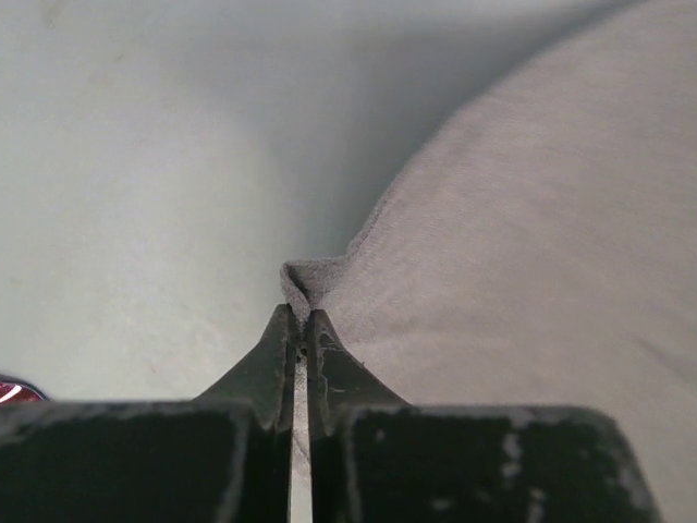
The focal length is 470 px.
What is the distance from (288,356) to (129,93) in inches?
4.58

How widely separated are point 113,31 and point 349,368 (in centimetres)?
13.6

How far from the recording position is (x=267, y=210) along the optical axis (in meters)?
0.191

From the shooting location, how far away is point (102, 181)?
0.166m

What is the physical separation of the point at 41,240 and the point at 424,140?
0.157 meters

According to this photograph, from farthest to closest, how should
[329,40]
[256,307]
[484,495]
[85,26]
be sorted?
[256,307] > [329,40] > [85,26] > [484,495]

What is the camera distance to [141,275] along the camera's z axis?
185 mm

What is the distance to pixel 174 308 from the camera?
0.197m

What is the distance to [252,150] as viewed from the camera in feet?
0.587

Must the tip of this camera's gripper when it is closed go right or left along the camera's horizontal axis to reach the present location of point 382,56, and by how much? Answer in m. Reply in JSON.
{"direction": "right", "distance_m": 0.027}

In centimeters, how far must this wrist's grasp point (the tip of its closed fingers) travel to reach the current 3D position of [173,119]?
8.8

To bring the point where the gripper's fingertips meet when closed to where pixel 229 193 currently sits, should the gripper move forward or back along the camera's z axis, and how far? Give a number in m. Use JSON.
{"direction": "forward", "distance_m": 0.034}

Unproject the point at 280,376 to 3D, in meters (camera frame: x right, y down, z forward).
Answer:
(-0.013, 0.022, 0.089)

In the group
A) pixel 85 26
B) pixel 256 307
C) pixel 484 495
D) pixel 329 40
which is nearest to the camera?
pixel 484 495

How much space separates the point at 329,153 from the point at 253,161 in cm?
3.1

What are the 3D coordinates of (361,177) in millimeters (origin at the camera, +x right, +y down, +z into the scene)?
(5, -35, 198)

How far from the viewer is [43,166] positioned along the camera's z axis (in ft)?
0.517

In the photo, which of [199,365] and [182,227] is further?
[199,365]

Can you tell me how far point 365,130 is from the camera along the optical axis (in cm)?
19.0

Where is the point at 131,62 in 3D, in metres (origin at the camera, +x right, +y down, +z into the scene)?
(-0.074, -0.068, 0.153)

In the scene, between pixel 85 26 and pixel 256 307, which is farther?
pixel 256 307

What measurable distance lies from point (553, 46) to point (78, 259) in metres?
0.211

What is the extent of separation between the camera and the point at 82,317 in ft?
0.608

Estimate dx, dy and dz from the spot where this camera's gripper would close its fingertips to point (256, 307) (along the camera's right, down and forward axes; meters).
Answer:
(-0.028, 0.002, 0.060)

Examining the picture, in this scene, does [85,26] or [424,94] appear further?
[424,94]

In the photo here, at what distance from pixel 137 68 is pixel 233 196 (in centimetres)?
5.6

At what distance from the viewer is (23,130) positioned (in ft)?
0.496
